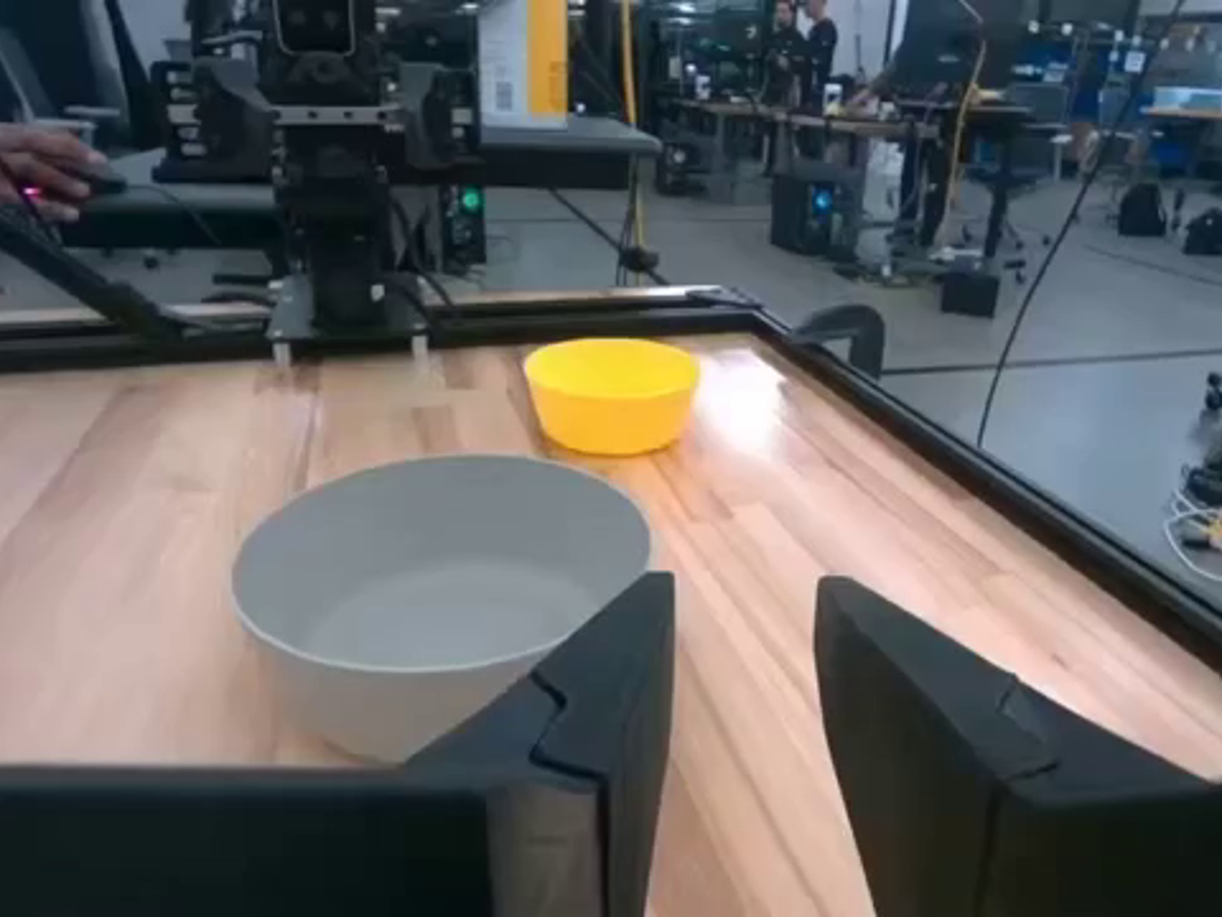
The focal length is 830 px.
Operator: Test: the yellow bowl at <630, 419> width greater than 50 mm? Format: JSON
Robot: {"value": true}
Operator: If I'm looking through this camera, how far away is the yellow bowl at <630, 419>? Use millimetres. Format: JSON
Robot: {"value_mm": 524}
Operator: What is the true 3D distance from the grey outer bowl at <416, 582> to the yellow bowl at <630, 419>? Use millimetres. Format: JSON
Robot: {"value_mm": 187}
